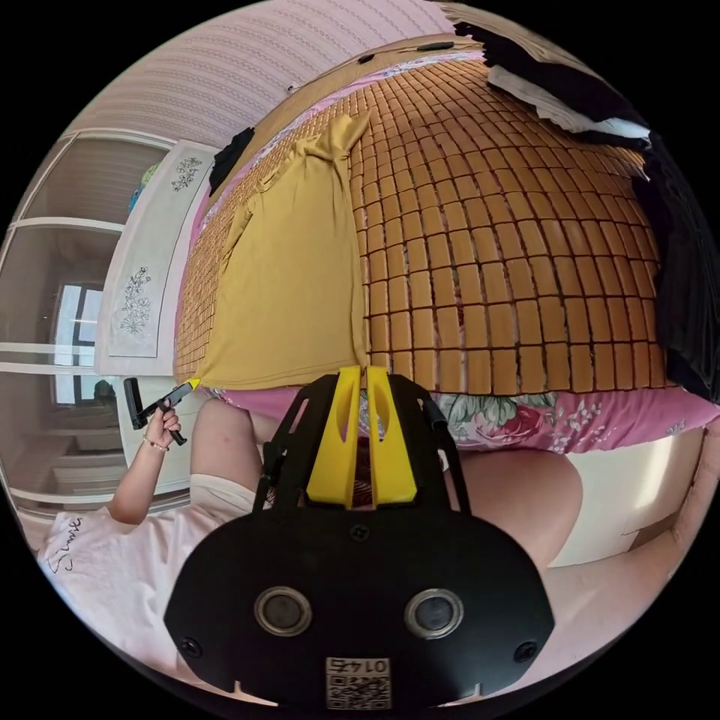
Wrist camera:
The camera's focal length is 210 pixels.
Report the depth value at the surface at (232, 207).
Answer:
It's about 23.1 in away.
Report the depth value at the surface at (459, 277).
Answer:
It's about 7.0 in away.
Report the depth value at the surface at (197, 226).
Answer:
It's about 39.8 in away.
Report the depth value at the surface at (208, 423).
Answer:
It's about 19.1 in away.
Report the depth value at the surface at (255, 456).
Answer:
It's about 19.3 in away.
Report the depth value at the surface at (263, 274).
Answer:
It's about 14.8 in away.
